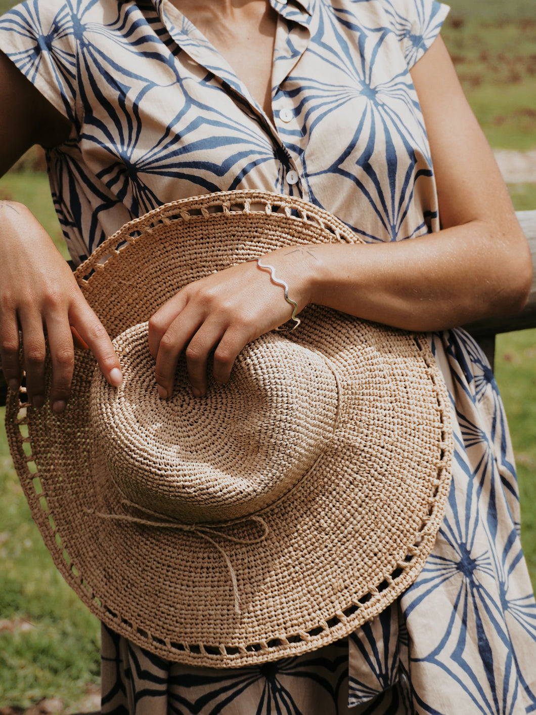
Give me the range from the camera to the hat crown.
The scene depth at the hat crown is 0.799 m.
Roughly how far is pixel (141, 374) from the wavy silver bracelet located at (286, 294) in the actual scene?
The distance separating pixel (141, 374) and the wavy silver bracelet located at (286, 294) is roughly 0.137 m.
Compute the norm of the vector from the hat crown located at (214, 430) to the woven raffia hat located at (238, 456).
The distance of the hat crown located at (214, 430) from the woven raffia hat located at (238, 456) is about 0.030 m.
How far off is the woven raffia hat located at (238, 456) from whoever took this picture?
The woven raffia hat located at (238, 456) is at a depth of 0.790 m.
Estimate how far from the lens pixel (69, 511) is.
Pixel (69, 511) sits 0.853 m from the camera.
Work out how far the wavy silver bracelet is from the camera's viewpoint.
The distance between the lens and the wavy silver bracelet is 0.784 m.
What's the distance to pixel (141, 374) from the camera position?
Looking through the camera, pixel (141, 374) is about 0.805 m away.
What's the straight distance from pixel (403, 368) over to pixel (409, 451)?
Measured point to point, pixel (403, 368) and pixel (409, 451) are 0.071 m apart.
